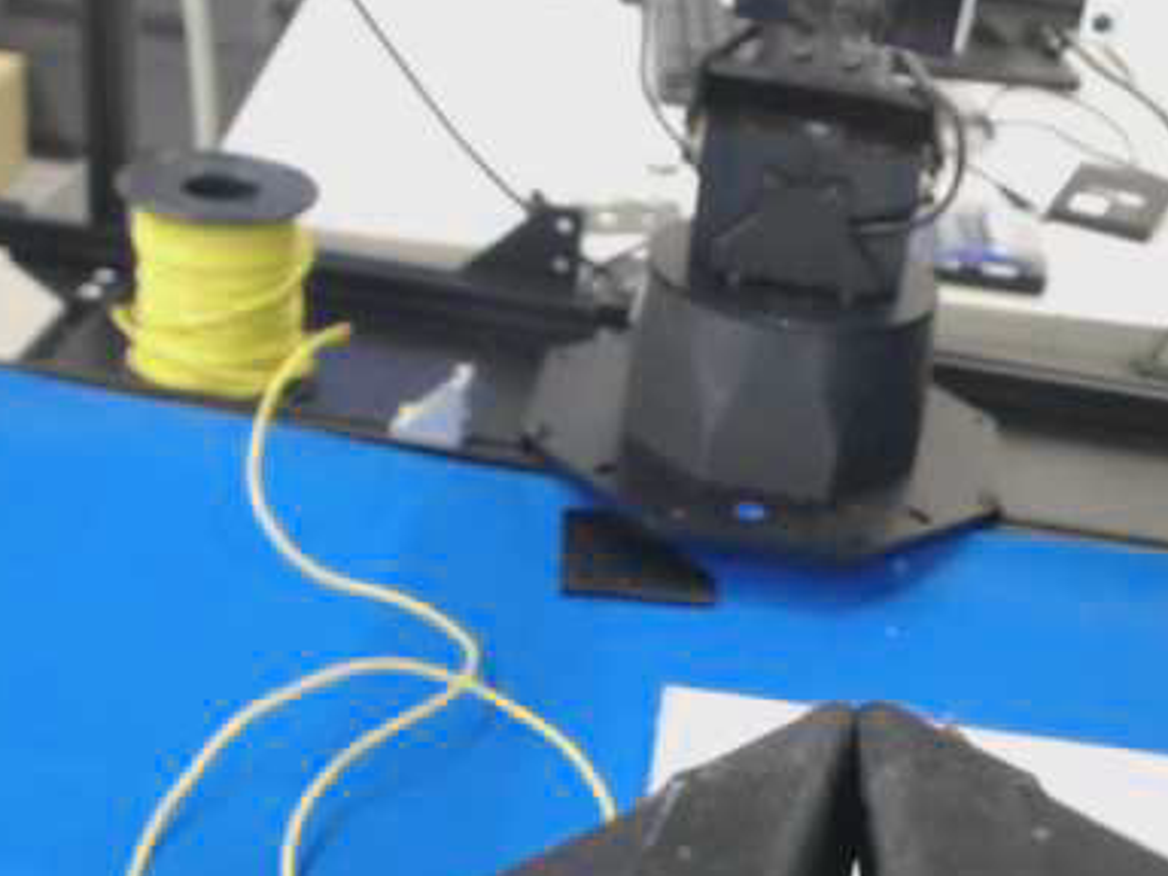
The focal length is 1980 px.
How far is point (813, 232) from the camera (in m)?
0.642
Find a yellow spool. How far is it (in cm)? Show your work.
Pixel: (220, 269)
Opposite edges: (210, 392), (220, 152)
Size in pixels = √((220 - 210)² + (392 - 152)²) = 240 px
True size ≈ 9.6 cm
Depth = focal length × true size / size in pixels = 1980 × 9.6 / 240 = 79.2 cm
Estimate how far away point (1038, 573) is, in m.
0.761
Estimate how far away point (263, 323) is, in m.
0.774
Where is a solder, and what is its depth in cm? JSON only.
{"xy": [378, 664], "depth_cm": 62.5}
